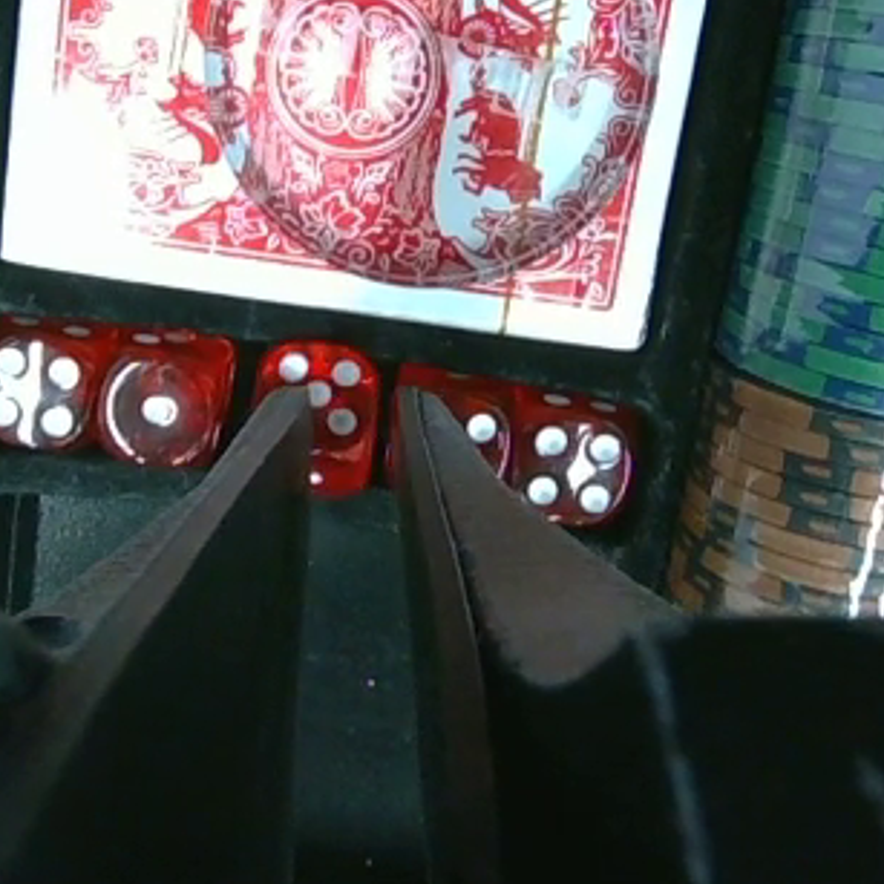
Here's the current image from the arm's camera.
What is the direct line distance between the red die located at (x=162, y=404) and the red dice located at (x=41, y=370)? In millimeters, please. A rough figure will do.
18 mm.
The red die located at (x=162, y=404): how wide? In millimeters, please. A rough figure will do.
18 mm.
